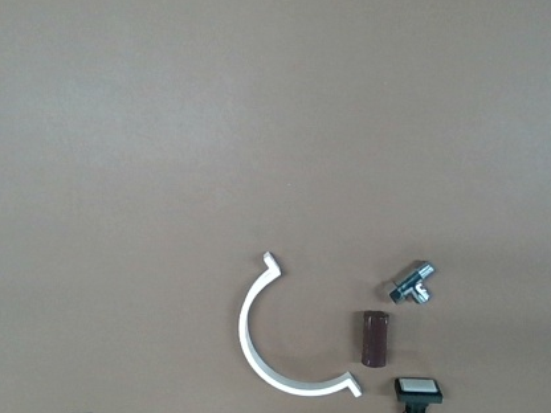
<question>How far from the camera would you say the point at (281, 37) is?</question>
<answer>around 0.586 m</answer>
<question>Work out how far the point at (207, 103) is from the camera's viewpoint.</question>
<answer>around 0.595 m</answer>
<question>Depth reading at the point at (227, 250)?</question>
<answer>around 0.604 m</answer>
<question>Would you say the point at (69, 317) lies more than 1.5 m from where the camera is?</question>
<answer>no</answer>
<question>Say whether the point at (392, 265) is located less than 0.4 m from the camera that shot this.</question>
<answer>no</answer>
<question>How far does the point at (359, 152) lie from the point of view of this shot?</question>
<answer>around 0.588 m</answer>
